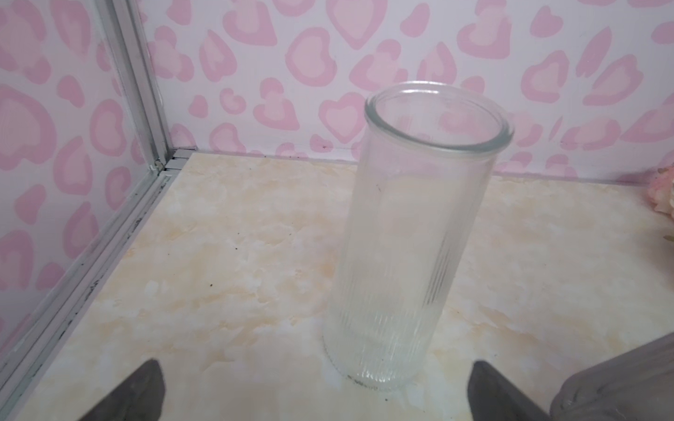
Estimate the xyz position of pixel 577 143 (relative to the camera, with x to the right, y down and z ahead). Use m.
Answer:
(0.353, -0.093, 0.491)

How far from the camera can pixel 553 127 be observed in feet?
1.565

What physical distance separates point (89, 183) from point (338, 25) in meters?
0.365

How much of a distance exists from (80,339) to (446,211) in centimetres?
30.4

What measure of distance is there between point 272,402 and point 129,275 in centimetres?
18.7

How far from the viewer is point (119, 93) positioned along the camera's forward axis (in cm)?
40.4

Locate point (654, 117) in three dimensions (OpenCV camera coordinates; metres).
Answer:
(0.434, -0.121, 0.465)

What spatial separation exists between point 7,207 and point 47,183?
0.155ft

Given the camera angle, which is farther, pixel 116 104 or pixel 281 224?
pixel 116 104

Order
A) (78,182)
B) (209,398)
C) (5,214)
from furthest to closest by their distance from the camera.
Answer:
1. (78,182)
2. (5,214)
3. (209,398)

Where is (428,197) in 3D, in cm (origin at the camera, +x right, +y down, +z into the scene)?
(3.9, -0.6, 14.2)

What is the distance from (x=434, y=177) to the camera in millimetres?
135

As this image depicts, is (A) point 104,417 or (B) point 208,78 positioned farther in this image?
(B) point 208,78

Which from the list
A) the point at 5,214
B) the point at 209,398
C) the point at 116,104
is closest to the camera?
the point at 209,398

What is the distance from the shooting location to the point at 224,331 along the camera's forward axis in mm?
272

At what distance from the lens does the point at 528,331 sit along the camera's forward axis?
0.303 m

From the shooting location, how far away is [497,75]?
1.418ft

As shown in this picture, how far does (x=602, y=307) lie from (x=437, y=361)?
18.5 centimetres

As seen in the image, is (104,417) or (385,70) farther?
(385,70)

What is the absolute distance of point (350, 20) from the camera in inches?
15.38

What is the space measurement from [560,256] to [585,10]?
27.2 cm

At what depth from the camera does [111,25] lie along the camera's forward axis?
36.1 centimetres

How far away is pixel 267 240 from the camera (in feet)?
1.155
